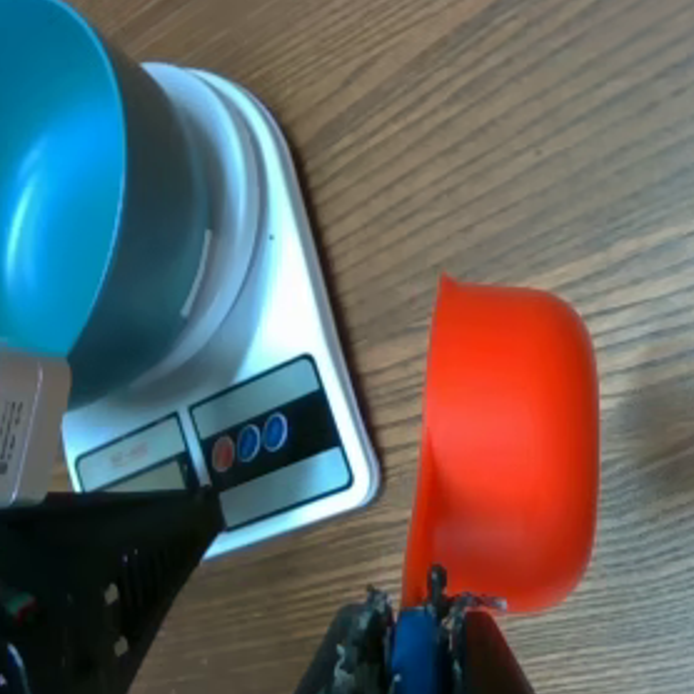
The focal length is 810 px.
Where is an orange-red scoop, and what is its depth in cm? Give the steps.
Location: (505, 503)
Edges: (494, 595), (528, 289)
Span in the image = sqrt((528 - 494)^2 + (595 - 289)^2) = 308 px
Real span: about 5.3 cm
Distance from the camera = focal length * real span / span in the image = 810 * 5.3 / 308 = 13.9 cm
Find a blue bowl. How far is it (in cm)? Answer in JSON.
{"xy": [23, 210], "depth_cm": 36.9}
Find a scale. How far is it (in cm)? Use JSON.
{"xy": [238, 420], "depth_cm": 33.4}
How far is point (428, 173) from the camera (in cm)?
32.9
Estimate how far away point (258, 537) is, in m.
0.332
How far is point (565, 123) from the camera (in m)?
0.304
